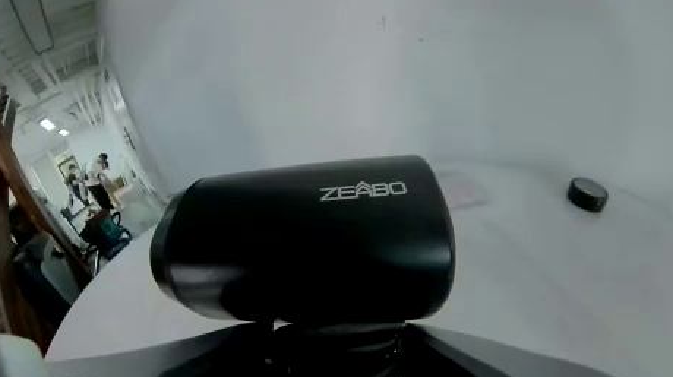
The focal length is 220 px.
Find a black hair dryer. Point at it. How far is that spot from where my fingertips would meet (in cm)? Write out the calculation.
Where the fingertips would meet: pixel (321, 319), depth ~ 10.7 cm
Black hair dryer: pixel (305, 237), depth ~ 8.1 cm
Ahead = object depth - fingertip depth = 8.1 - 10.7 = -2.6 cm
Right of the fingertips ~ -0.4 cm
Down from the fingertips ~ -4.5 cm
Distance = sqrt(ahead**2 + right**2 + down**2) = sqrt((-2.6)**2 + (-0.4)**2 + (-4.5)**2) = 5.2 cm
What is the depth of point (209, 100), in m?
0.64
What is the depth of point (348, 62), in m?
0.33
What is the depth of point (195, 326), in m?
0.17
